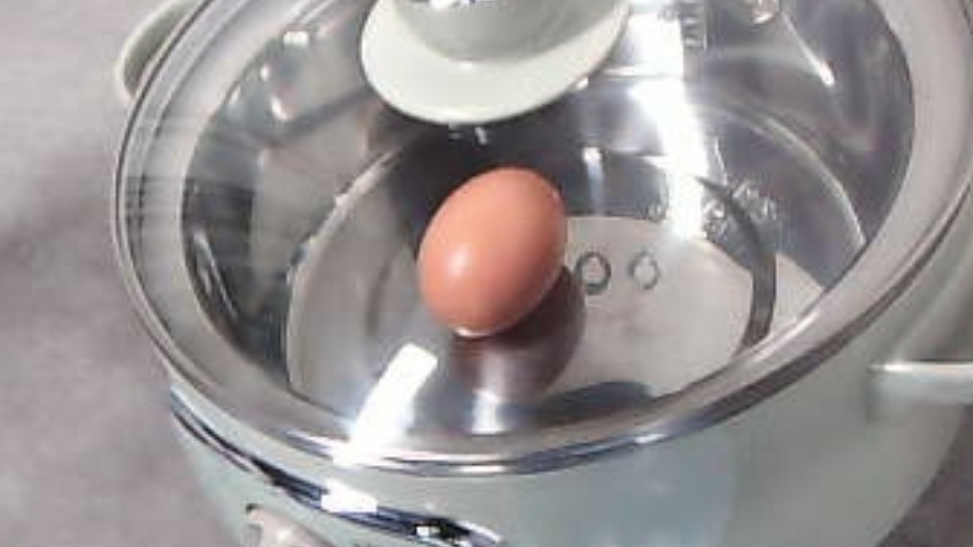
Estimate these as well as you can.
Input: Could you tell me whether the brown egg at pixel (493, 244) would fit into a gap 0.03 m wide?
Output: No.
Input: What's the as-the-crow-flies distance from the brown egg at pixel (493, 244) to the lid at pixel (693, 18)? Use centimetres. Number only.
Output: 9.6
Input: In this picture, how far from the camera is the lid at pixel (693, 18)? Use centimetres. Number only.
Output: 41.0
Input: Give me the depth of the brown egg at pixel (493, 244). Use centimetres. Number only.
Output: 40.1
